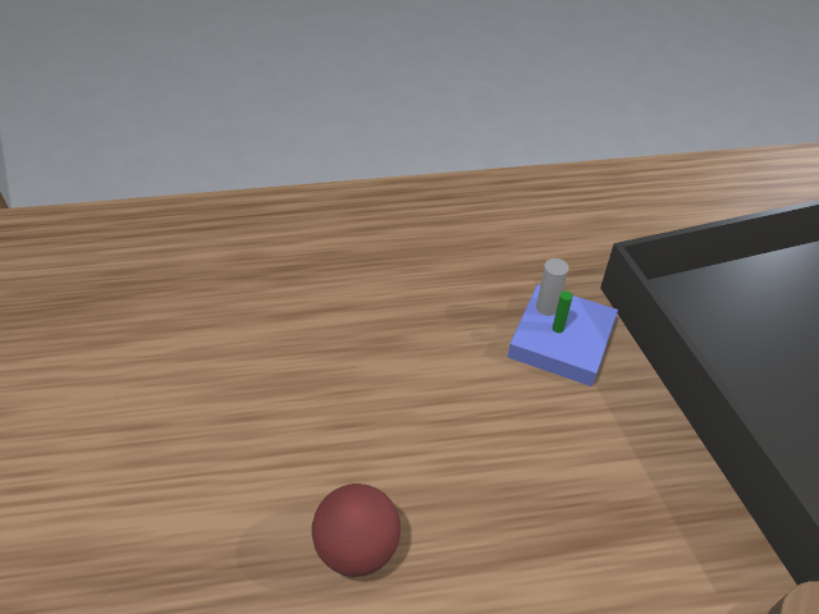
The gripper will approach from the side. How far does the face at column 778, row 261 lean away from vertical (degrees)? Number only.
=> 90
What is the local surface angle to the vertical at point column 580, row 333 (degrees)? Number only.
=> 90
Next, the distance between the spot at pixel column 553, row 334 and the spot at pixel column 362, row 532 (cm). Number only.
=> 19.7
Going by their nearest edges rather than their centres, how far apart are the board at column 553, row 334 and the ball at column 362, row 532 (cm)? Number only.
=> 14.1
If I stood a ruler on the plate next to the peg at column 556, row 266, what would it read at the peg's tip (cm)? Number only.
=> 4.0
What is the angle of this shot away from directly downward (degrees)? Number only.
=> 42
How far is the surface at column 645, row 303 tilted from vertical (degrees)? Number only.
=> 0
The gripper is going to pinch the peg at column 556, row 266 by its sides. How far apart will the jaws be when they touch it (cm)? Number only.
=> 1.6
